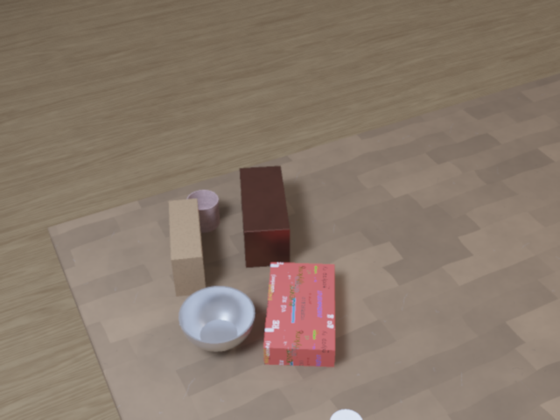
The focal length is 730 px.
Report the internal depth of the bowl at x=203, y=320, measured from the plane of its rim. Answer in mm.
38 mm
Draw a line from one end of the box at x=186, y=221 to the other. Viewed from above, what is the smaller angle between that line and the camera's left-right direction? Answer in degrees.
82°
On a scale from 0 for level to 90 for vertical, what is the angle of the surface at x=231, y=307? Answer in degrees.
54°
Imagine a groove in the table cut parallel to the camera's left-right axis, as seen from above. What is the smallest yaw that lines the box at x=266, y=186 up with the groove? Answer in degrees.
85°
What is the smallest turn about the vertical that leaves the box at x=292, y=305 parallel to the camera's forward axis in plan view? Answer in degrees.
3°
